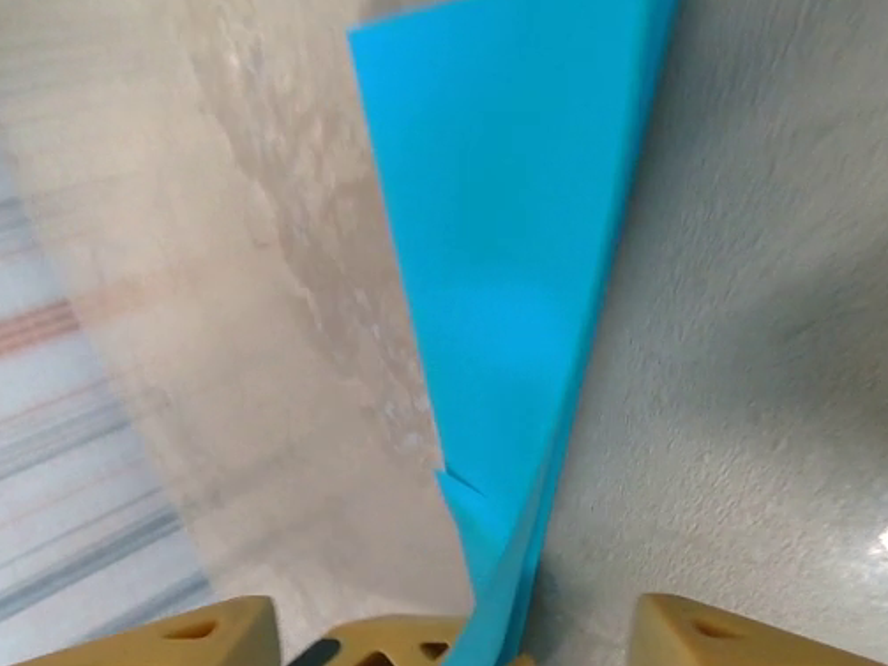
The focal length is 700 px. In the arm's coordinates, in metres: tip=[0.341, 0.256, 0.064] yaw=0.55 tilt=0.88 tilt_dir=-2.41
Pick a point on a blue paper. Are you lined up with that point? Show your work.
Blue paper: at (509, 96)
Where the gripper would land if it went straight down: (686, 461)
Error right in the picture ~ -0.039 m
Error up in the picture ~ 0.055 m
Picture right, in the arm's axes = (cos(yaw), sin(yaw)) = (cos(0.55), sin(0.55)) = (0.853, 0.523)
Picture up, in the arm's axes = (-sin(yaw), cos(yaw)) = (-0.523, 0.853)
Move = error right * picture right + error up * picture up = -0.039 * (0.853, 0.523) + 0.055 * (-0.523, 0.853) = (-0.062, 0.027) m
Goal = tip + move = (0.341, 0.256) + (-0.062, 0.027) = (0.279, 0.283) m
Distance to move = sqrt((-0.062)**2 + 0.027**2) = 0.068 m
Lined up (within 0.02 m)? 0.068 >= 0.02, so no
